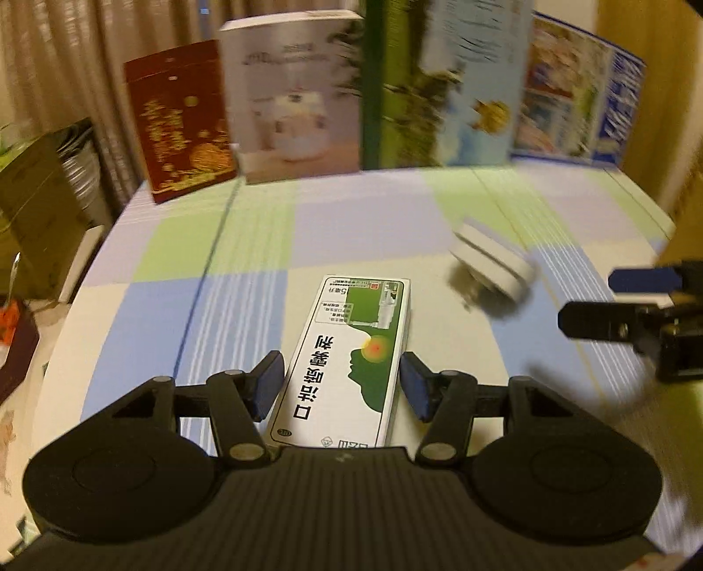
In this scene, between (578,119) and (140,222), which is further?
(578,119)

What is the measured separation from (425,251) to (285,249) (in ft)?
0.383

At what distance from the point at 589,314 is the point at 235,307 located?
0.219 m

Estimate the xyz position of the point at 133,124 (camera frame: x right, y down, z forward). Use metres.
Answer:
(-0.217, -0.160, 0.261)

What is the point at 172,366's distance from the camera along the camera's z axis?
0.635 ft

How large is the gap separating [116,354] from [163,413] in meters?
0.177

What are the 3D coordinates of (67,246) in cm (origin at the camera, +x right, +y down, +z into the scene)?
(-86.0, -10.1, 75.3)

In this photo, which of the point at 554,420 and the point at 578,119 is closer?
the point at 554,420

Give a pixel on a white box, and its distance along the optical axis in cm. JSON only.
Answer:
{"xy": [289, 96], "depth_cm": 28.5}

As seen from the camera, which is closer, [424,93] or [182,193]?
[424,93]

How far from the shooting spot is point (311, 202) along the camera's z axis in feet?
1.048

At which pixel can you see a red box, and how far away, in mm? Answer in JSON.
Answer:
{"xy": [180, 128], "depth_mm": 288}

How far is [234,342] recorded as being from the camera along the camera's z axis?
0.683 feet

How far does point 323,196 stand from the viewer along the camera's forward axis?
0.328 meters

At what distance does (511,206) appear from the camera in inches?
12.43

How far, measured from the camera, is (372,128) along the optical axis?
324 mm

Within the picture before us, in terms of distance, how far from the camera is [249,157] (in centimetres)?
32.3

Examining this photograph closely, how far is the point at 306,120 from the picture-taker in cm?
30.7

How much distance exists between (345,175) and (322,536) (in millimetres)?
354

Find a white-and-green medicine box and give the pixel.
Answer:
[351,351]
